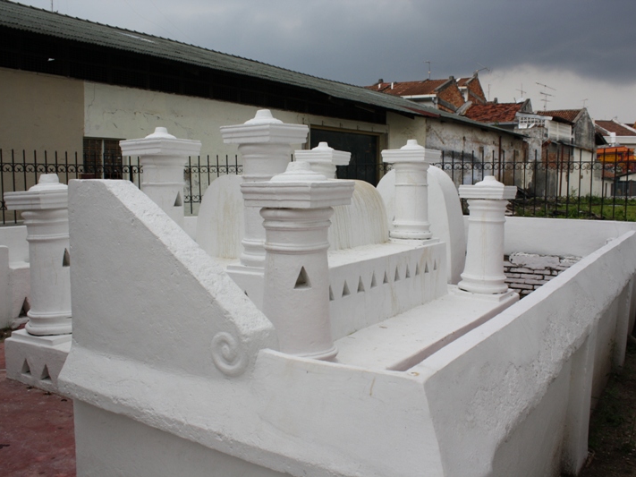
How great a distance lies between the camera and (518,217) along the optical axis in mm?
9006

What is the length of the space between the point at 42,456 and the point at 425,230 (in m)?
3.81

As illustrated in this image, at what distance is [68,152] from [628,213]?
1268 centimetres

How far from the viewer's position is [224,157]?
43.9 feet

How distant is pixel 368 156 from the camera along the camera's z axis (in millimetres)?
17632

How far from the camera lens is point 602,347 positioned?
5096mm

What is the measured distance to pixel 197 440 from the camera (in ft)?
7.58

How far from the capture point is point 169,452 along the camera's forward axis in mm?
2488

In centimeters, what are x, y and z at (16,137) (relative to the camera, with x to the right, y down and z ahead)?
(-523, -175, 999)

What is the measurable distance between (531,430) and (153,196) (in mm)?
3625

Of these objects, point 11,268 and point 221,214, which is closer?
point 221,214

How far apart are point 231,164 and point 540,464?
37.1 ft

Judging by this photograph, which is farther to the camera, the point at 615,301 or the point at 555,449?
the point at 615,301

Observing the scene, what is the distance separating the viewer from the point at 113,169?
9.72 metres

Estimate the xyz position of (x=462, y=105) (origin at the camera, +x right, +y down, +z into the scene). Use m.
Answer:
(7.23, -6.65, 28.62)

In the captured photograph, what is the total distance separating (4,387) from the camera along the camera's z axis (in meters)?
4.71

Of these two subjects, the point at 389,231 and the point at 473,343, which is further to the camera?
the point at 389,231

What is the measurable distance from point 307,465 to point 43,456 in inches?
92.2

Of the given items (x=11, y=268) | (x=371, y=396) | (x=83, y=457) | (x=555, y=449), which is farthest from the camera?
(x=11, y=268)

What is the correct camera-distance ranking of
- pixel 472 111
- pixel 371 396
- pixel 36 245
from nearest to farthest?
pixel 371 396
pixel 36 245
pixel 472 111

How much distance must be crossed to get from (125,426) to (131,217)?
97 cm

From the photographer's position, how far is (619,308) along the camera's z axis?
6.17 m

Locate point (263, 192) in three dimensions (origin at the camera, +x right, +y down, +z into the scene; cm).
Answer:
(-27, -23, 286)
